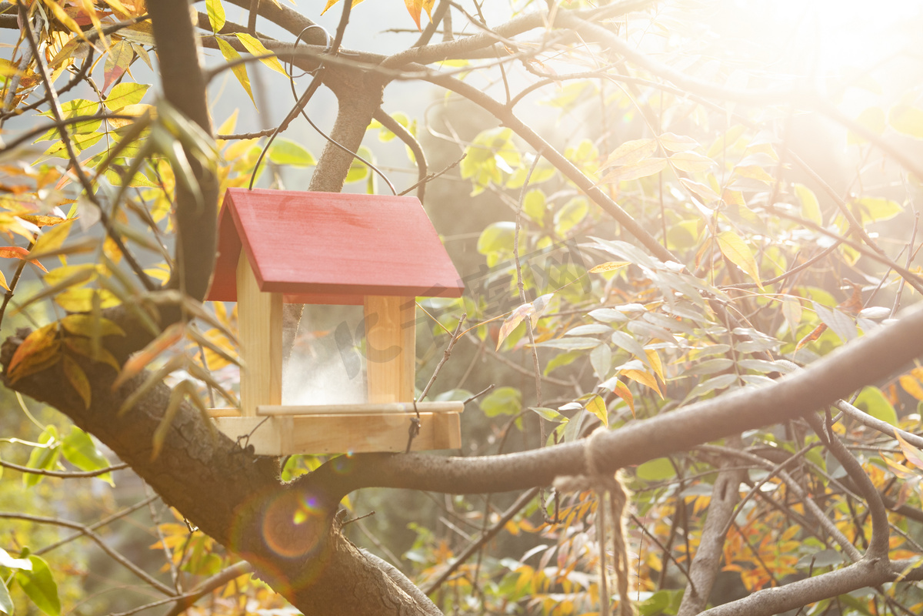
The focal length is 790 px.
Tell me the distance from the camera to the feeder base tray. 646 millimetres
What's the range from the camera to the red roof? 699 millimetres
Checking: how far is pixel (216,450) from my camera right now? 640 millimetres
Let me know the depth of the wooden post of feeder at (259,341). 704 millimetres
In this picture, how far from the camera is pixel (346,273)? 673 millimetres
